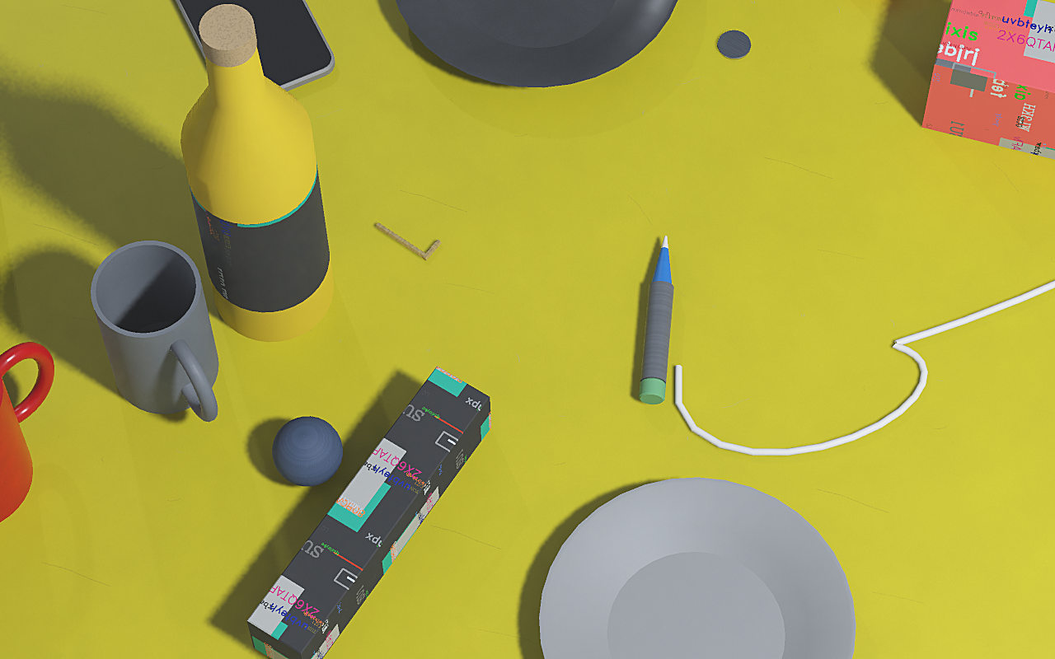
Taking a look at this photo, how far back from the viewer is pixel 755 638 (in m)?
1.794

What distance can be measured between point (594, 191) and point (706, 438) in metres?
0.190

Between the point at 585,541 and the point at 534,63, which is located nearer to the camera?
the point at 585,541

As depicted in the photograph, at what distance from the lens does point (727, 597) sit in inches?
71.13

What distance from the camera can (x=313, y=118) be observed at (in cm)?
196.9

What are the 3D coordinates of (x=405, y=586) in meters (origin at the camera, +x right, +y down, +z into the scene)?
(-0.073, 0.154, 1.817)

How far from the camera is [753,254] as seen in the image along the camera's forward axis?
6.295 feet

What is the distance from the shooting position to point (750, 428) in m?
1.862

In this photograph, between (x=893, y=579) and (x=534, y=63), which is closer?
(x=893, y=579)

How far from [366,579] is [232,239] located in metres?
0.216

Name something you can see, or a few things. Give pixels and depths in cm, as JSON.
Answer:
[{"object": "hex key", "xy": [408, 244], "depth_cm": 192.1}, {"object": "ball", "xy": [307, 451], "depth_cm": 181.4}]

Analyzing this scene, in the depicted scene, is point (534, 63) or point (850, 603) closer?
point (850, 603)

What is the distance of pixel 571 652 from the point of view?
1.779 metres

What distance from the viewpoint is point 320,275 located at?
73.15 inches

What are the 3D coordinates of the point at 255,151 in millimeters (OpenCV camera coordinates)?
(-154, -100, 1712)

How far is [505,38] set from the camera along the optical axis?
199.1 centimetres

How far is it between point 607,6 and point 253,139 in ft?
1.235

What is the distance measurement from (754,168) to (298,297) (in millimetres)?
313
